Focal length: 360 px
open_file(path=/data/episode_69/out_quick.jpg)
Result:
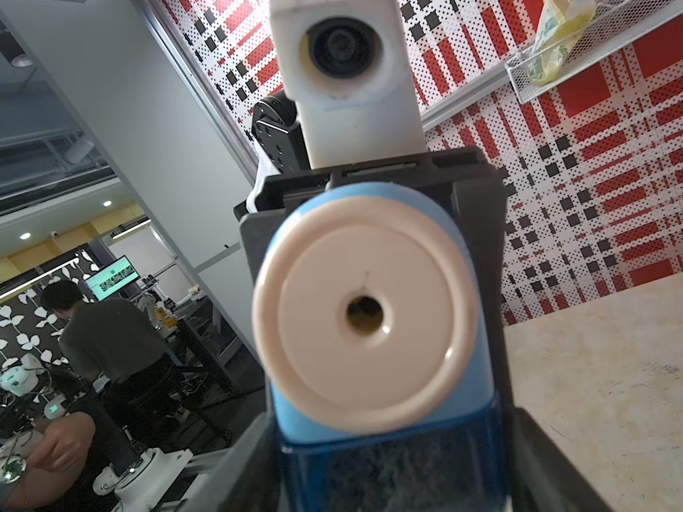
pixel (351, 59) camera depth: 102 millimetres
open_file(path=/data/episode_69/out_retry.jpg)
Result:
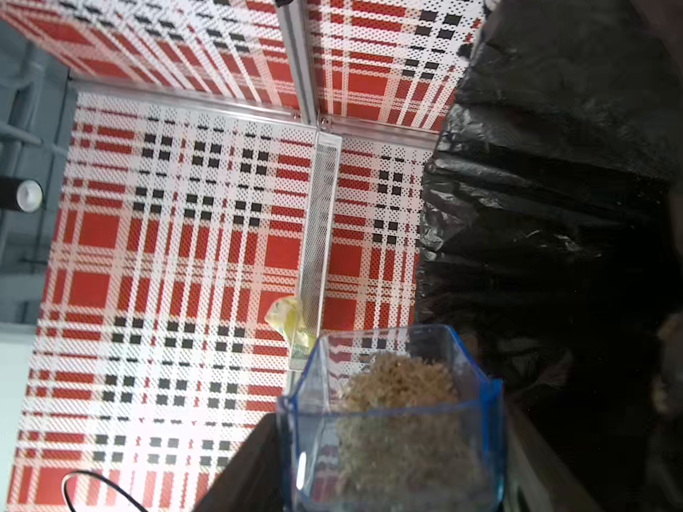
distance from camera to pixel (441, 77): 606 millimetres
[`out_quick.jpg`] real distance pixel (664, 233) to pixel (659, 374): 274 millimetres
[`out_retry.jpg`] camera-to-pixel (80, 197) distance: 845 millimetres
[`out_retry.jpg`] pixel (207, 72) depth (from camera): 722 millimetres
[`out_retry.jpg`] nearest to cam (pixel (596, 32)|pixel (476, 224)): Pixel (596, 32)
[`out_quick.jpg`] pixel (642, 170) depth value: 552 millimetres
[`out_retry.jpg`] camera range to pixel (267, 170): 851 millimetres
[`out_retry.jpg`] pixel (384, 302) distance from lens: 846 millimetres
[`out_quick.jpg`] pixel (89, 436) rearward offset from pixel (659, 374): 385 millimetres
